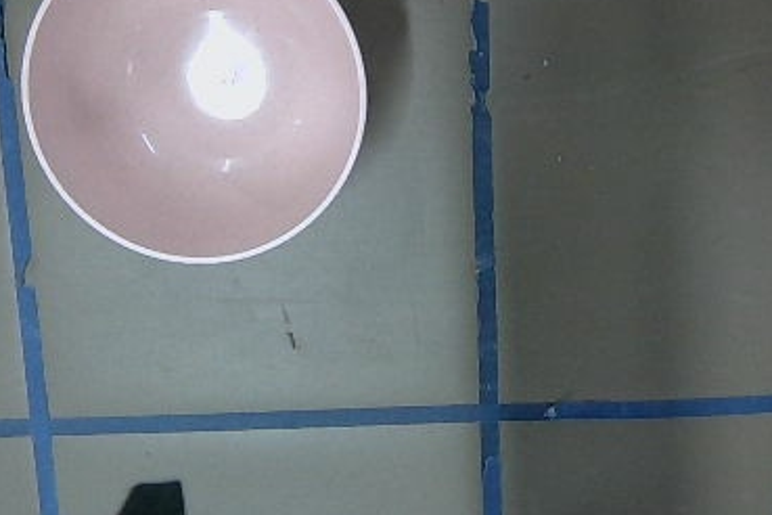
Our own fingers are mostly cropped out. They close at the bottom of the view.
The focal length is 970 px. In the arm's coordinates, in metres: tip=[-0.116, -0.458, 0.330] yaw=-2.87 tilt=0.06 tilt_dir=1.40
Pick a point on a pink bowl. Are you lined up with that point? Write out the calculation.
Pink bowl: at (195, 78)
Where the gripper would land: (441, 162)
Offset right in the picture ≈ -0.122 m
Offset up in the picture ≈ 0.044 m
Picture right, in the arm's axes = (cos(yaw), sin(yaw)) = (cos(-2.87), sin(-2.87)) = (-0.963, -0.268)
Picture up, in the arm's axes = (-sin(yaw), cos(yaw)) = (0.268, -0.963)
Move = offset right × picture right + offset up × picture up = -0.122 × (-0.963, -0.268) + 0.044 × (0.268, -0.963) = (0.129, -0.010) m
Goal = tip + move = (-0.116, -0.458) + (0.129, -0.010) = (0.013, -0.468) m
Length of the move = √(0.129² + (-0.010)²) = 0.129 m
Lined up (within 0.02 m)? 0.129 ≥ 0.02, so no
